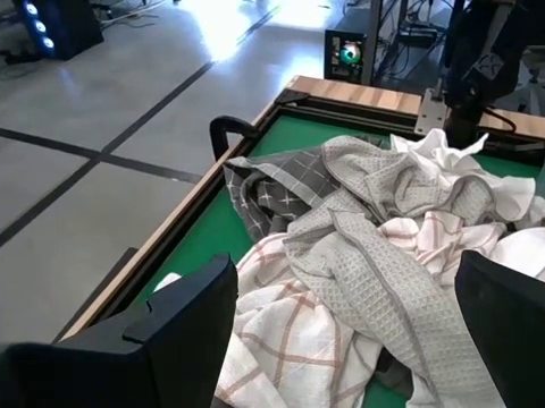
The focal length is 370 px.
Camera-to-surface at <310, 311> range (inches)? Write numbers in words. fifteen inches
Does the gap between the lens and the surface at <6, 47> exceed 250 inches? no
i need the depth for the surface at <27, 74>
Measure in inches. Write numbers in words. one hundred sixteen inches
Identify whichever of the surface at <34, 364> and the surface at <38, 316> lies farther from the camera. the surface at <38, 316>
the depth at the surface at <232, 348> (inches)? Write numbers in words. thirteen inches
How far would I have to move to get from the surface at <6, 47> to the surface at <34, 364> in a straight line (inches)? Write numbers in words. one hundred fifty-four inches
